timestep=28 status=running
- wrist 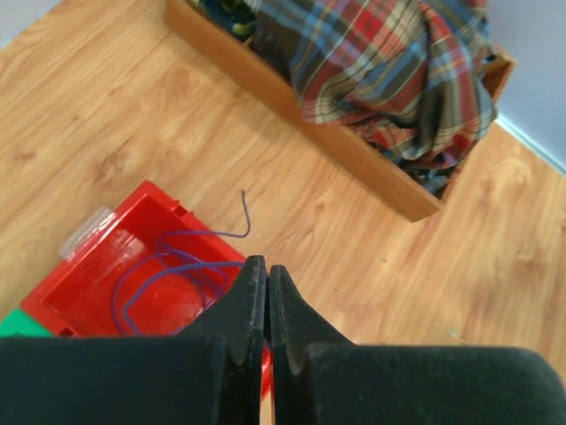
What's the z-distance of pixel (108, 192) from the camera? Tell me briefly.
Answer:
Around 15 inches.
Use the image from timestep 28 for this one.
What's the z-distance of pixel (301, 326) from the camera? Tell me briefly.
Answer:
Somewhere near 3 inches.
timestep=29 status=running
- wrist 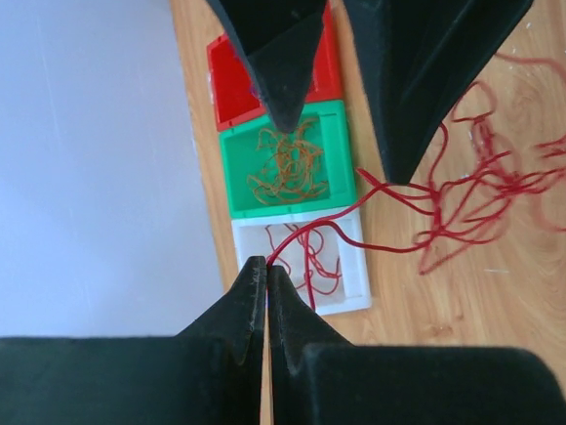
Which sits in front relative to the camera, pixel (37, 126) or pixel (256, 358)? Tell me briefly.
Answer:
Pixel (256, 358) is closest.
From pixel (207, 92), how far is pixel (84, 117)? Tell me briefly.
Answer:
That's roughly 8 inches.
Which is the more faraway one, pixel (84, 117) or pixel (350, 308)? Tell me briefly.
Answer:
Pixel (84, 117) sits farther back.
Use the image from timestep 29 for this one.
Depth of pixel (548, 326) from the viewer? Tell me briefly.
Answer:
Looks like 15 inches.
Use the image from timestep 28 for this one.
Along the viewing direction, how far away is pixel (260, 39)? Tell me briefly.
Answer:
Depth: 16 inches.
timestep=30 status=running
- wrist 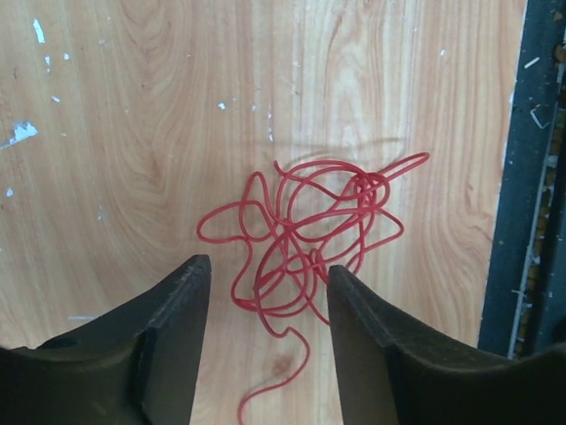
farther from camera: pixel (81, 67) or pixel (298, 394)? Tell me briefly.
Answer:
Pixel (298, 394) is further.
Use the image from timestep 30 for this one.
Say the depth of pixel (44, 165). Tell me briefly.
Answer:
Its depth is about 7 inches.
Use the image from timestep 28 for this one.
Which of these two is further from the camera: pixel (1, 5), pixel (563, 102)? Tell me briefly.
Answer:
Pixel (563, 102) is deeper.
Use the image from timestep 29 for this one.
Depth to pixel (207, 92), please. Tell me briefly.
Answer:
The depth is 29 inches.
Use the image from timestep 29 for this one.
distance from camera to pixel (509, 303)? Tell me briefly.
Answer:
Roughly 16 inches from the viewpoint.
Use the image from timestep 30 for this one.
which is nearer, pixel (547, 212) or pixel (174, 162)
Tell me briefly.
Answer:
Pixel (174, 162), by the look of it.
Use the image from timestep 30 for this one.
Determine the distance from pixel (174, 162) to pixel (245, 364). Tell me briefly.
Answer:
Close to 5 inches.
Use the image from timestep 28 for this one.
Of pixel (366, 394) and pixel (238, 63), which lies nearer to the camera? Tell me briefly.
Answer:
Pixel (366, 394) sits closer.
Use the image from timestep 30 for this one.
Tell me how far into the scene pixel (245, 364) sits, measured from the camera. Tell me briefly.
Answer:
Looks like 9 inches.
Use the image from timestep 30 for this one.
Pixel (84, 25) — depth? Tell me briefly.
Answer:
The camera is 7 inches from pixel (84, 25).
